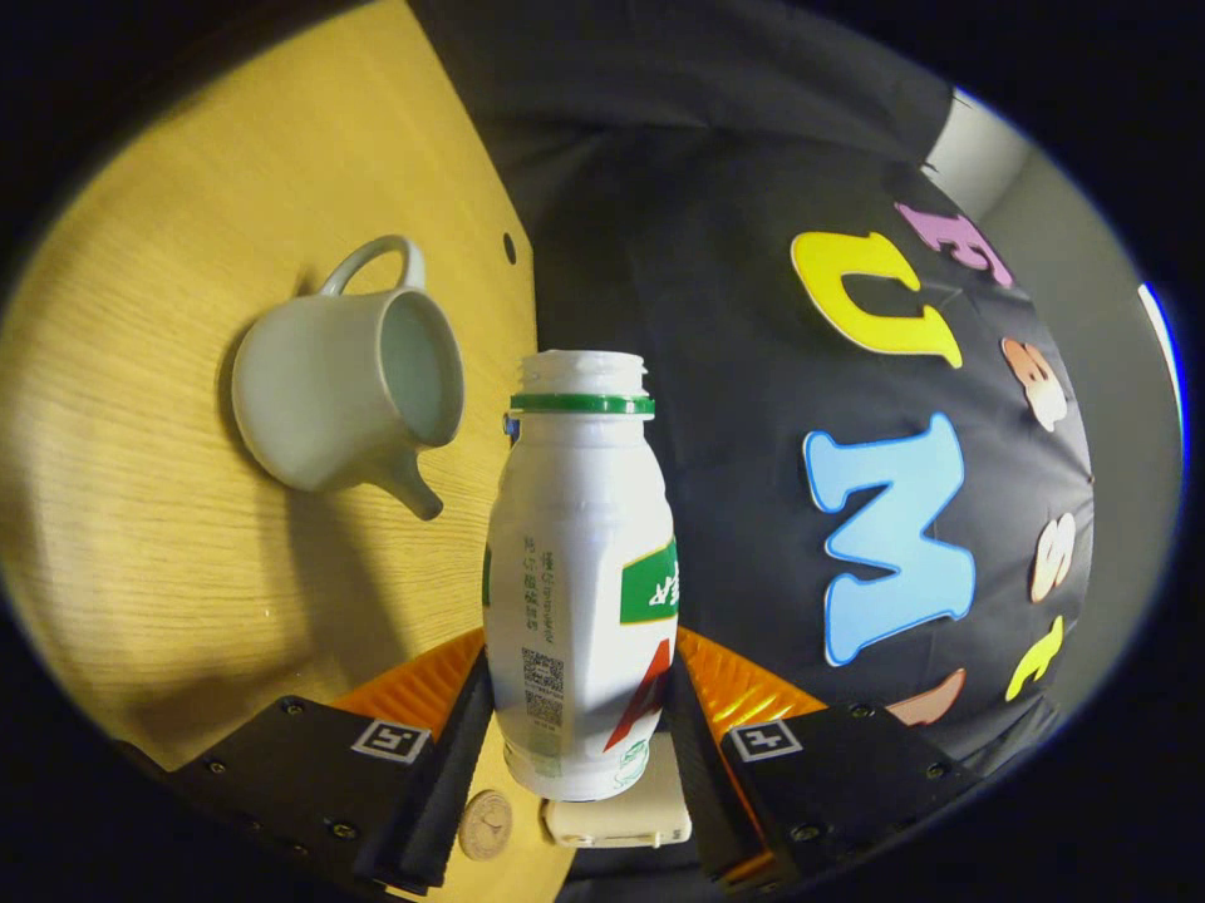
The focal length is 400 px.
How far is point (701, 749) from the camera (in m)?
0.065
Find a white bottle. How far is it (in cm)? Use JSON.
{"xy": [581, 552], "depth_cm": 8.3}
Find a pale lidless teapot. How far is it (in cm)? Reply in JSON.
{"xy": [337, 376], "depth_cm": 11.7}
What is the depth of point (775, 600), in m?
0.441
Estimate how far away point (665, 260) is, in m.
0.581
